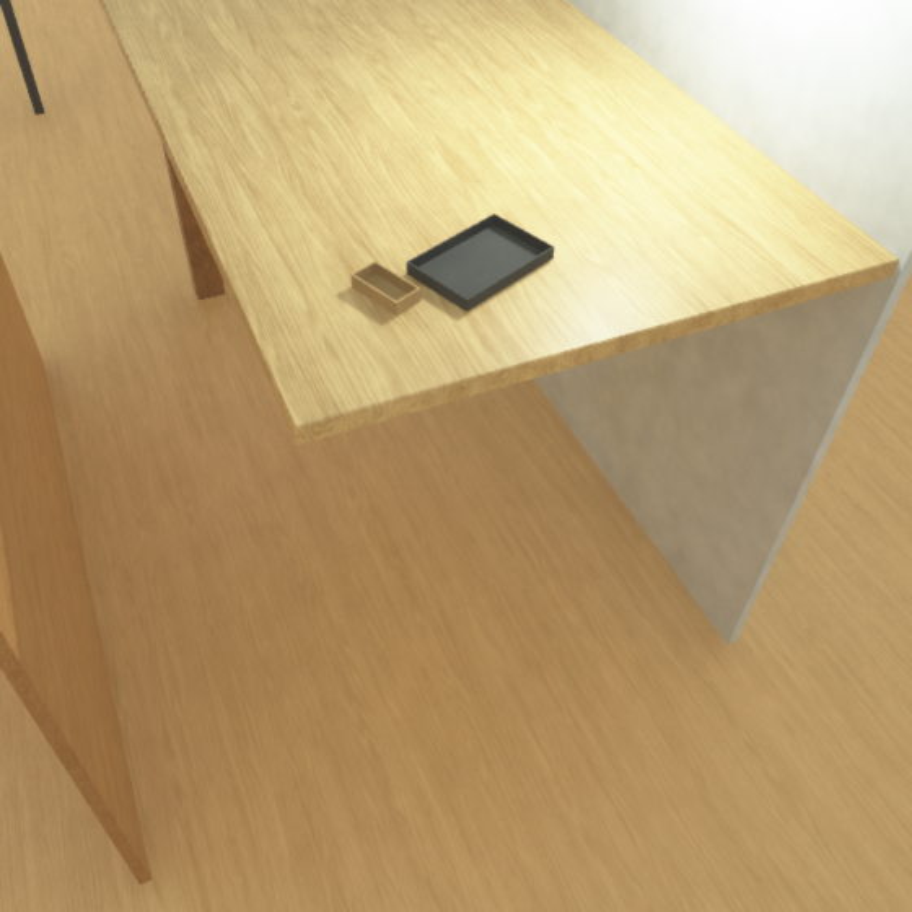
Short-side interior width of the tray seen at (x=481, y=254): 0.101 m
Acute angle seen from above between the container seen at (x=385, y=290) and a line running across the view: 43°
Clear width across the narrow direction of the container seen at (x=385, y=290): 0.035 m
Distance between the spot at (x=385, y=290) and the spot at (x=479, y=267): 0.127 m
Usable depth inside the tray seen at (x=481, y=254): 0.016 m
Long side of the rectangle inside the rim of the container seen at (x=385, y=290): 0.073 m
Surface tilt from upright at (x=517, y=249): 89°
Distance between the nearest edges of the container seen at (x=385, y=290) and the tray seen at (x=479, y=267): 0.026 m
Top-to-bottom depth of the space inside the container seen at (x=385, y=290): 0.017 m
